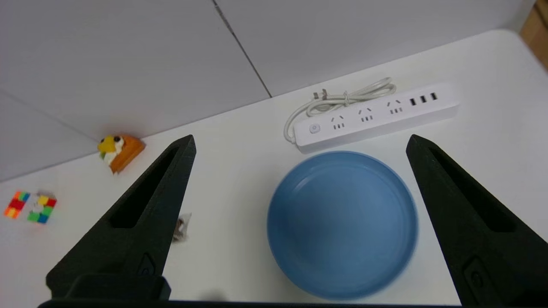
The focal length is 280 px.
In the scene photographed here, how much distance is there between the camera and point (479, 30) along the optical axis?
44.5 centimetres

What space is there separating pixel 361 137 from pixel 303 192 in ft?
0.41

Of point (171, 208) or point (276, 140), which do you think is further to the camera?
point (276, 140)

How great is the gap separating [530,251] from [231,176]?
0.46 m

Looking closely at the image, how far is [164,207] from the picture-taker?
86mm

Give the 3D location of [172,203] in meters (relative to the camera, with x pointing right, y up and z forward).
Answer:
(-0.035, -0.016, 0.093)

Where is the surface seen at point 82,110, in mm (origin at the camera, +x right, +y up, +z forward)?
(-369, 86, 525)

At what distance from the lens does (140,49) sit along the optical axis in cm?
41.6

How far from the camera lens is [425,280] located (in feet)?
1.08

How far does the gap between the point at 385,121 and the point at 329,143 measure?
0.293 feet

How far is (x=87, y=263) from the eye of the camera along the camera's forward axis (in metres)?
0.06

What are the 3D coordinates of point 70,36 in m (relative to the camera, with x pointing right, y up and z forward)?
(-0.288, 0.168, 0.385)

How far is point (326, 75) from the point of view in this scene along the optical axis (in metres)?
0.50

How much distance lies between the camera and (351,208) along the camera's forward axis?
1.285 feet

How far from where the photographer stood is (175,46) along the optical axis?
1.369ft

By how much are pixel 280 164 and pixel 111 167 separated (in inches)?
14.47

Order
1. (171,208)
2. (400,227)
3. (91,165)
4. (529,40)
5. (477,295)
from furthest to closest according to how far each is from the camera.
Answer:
(91,165) → (529,40) → (400,227) → (171,208) → (477,295)

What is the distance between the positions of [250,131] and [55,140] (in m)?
0.44

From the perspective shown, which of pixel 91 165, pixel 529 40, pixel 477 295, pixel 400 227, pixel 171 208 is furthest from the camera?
pixel 91 165

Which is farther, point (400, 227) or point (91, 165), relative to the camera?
point (91, 165)

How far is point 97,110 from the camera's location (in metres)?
0.53

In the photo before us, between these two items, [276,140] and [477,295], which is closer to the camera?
[477,295]

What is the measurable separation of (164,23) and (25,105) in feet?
1.09
